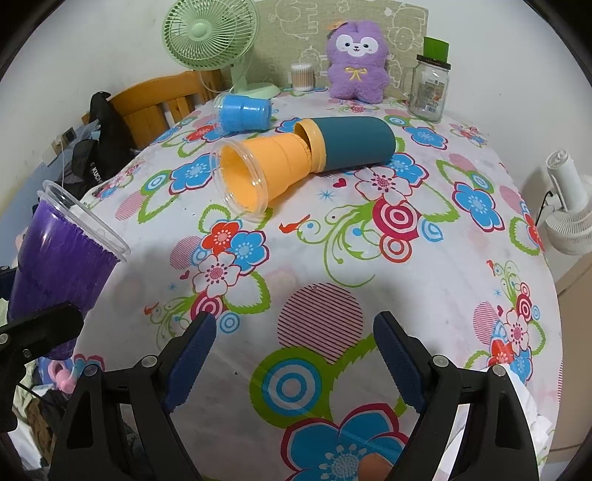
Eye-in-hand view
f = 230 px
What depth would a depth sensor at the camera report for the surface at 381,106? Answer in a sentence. The depth of the surface at 381,106 is 38.9 cm.
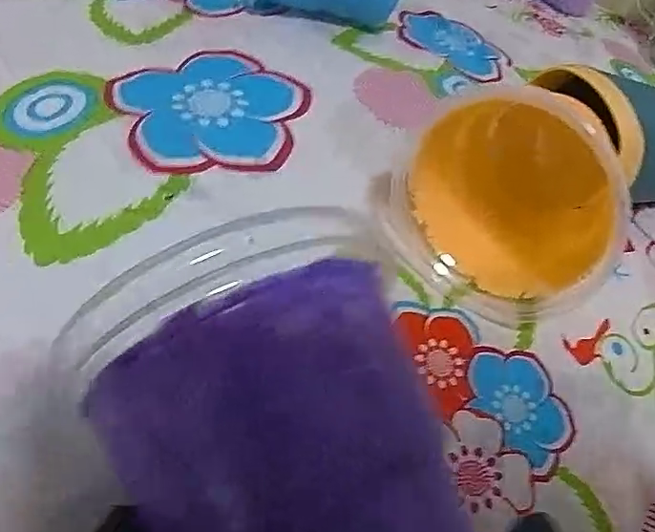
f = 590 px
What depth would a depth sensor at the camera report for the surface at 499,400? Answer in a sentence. The depth of the surface at 499,400 is 17.5 cm.
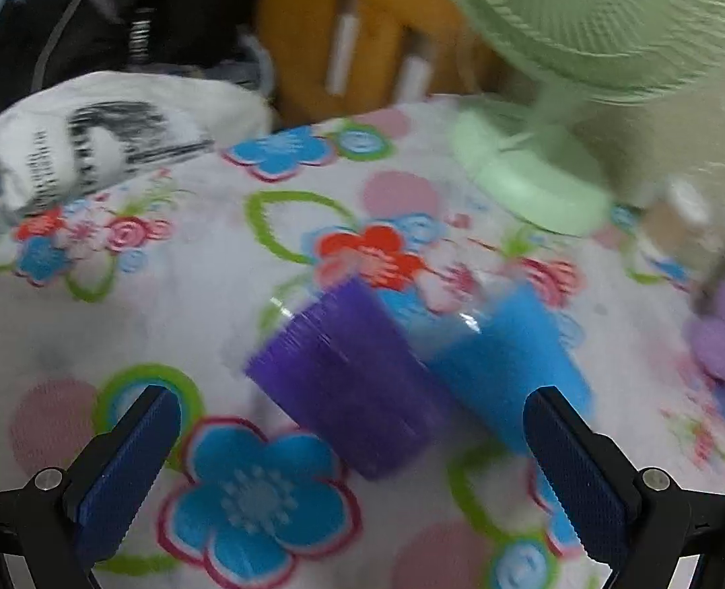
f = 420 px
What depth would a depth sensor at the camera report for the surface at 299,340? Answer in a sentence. The depth of the surface at 299,340 is 14.6 cm.
